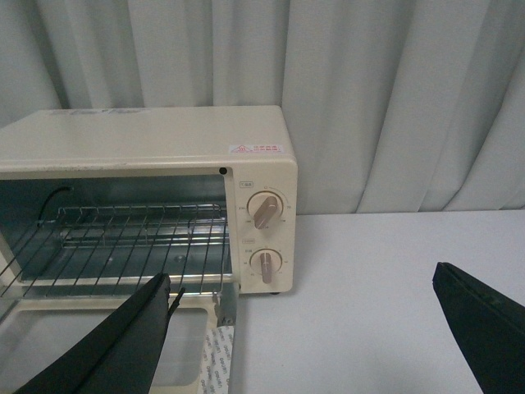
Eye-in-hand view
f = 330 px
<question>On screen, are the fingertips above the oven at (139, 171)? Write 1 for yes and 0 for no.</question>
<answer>0</answer>
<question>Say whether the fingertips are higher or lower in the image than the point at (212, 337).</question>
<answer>higher</answer>
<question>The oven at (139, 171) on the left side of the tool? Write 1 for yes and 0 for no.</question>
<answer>1</answer>
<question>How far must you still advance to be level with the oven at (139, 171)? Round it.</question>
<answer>roughly 20 centimeters</answer>
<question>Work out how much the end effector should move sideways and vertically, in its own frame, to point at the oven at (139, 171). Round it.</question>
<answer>left 13 centimeters / down 6 centimeters</answer>
